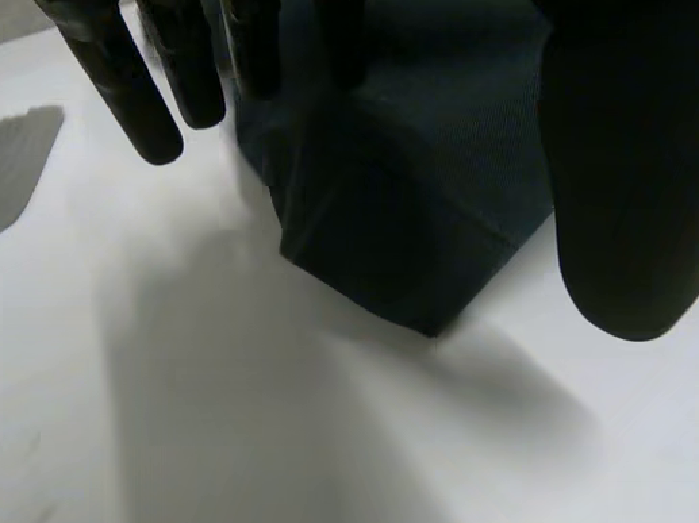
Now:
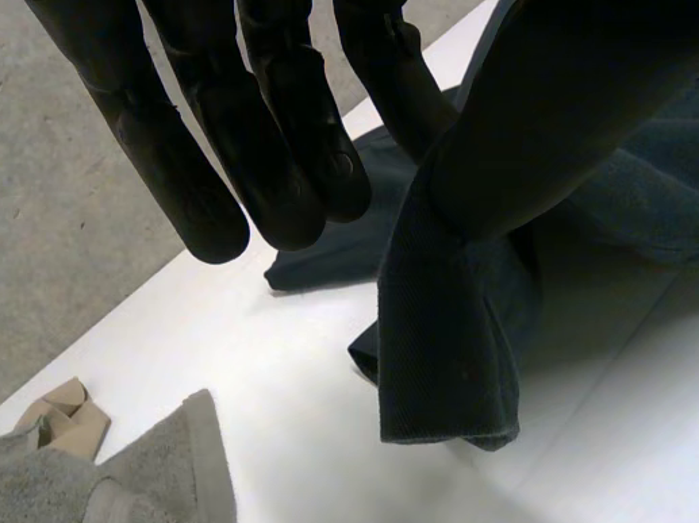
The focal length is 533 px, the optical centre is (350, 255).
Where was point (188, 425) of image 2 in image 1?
[21, 129]
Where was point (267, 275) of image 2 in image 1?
hidden
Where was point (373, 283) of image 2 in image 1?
hidden
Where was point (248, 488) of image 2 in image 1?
[48, 191]
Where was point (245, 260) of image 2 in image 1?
hidden
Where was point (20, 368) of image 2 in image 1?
out of view
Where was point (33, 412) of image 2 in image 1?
out of view
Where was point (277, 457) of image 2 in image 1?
[95, 173]
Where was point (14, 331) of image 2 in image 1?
out of view
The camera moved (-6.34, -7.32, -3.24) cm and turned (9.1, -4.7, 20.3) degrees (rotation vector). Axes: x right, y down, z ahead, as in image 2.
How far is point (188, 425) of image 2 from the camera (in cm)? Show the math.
In image 1: (21, 129)
Lens distortion: small
Without the rotation = (21, 129) rotated by (-9.1, 4.7, -20.3) degrees = (73, 325)
Shift in x = 73 - 188 = -115 px
Pixels from centre = 73 - 350 = -277 px
Depth = (focal length · move right - pixels from centre · move ahead) / shift = (533 · (-6.34) - (-277) · (-3.24)) / (-115) = (-3379.22 - 897.48) / (-115) = -4276.7 / (-115) = 37.2 cm
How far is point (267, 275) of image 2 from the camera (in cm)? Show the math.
In image 1: hidden, so can't triangulate
Depth ≈ 46.9 cm
